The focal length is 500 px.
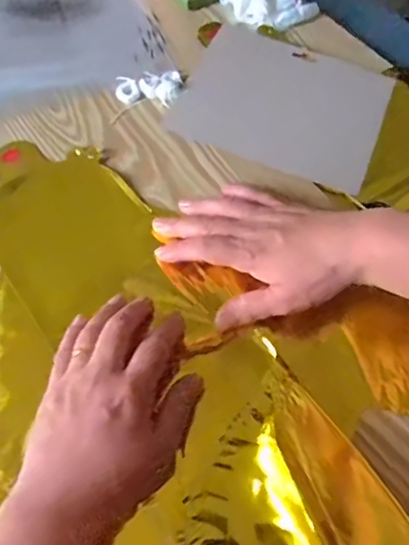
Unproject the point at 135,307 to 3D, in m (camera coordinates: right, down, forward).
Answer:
(-0.048, 0.025, 0.361)

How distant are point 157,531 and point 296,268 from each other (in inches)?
7.44

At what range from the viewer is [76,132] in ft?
1.55

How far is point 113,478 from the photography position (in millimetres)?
285

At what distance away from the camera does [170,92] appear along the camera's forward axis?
492 millimetres

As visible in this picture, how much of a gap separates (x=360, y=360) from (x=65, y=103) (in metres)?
0.36

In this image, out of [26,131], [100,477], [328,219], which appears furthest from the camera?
[26,131]

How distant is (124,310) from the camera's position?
0.35m

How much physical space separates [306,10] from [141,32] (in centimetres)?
18.9

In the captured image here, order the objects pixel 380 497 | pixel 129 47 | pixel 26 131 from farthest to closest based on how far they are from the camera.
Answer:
1. pixel 129 47
2. pixel 26 131
3. pixel 380 497

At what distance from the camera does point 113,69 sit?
0.52 metres

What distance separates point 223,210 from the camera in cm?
40.7

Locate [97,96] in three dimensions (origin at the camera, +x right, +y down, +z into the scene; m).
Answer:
(-0.106, -0.175, 0.496)

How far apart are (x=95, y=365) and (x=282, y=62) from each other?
1.235 ft

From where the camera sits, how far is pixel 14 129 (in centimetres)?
47.5

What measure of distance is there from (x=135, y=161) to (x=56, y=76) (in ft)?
0.47

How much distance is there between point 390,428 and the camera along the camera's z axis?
1.139 ft

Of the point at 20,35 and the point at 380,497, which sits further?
the point at 20,35

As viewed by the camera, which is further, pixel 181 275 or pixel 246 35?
pixel 246 35

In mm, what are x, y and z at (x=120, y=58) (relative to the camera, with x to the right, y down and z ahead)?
(-88, -225, 522)

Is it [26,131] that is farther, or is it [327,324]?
[26,131]

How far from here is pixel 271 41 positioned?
0.53m
